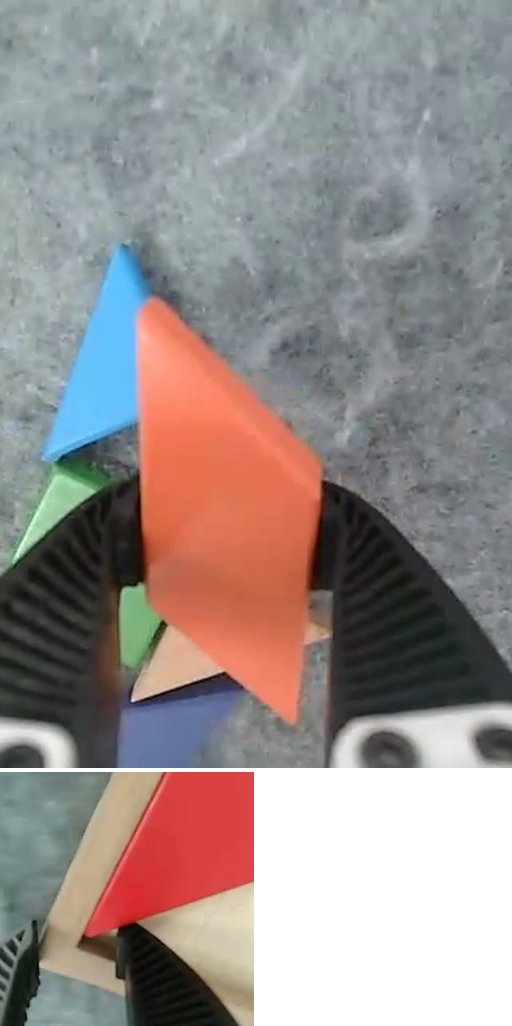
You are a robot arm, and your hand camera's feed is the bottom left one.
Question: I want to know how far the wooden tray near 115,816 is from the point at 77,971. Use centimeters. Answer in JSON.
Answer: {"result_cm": 4.5}

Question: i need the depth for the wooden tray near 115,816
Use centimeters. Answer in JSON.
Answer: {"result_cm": 9.9}

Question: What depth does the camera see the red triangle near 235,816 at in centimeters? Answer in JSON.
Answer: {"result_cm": 10.1}

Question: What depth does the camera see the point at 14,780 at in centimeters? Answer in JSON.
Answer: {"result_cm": 9.7}

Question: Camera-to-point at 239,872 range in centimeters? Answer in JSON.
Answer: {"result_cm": 10.8}

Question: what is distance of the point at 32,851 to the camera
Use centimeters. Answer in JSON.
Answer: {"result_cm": 10.5}

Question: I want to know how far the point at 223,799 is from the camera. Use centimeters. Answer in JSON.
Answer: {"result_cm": 9.9}

